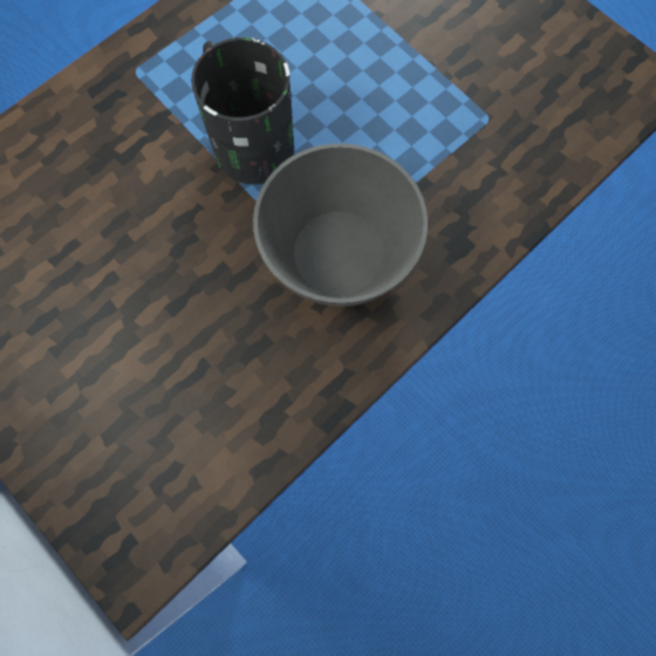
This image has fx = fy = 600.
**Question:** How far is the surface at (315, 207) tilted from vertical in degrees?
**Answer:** 31°.

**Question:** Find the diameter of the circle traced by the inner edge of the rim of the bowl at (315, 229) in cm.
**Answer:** 16.0 centimetres.

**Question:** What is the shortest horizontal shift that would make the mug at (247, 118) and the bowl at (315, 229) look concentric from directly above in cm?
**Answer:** 16.3 centimetres.

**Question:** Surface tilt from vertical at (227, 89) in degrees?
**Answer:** 1°.

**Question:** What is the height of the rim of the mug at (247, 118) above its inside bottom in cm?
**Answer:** 11.6 centimetres.

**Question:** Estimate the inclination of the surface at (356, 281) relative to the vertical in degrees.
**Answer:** 89°.

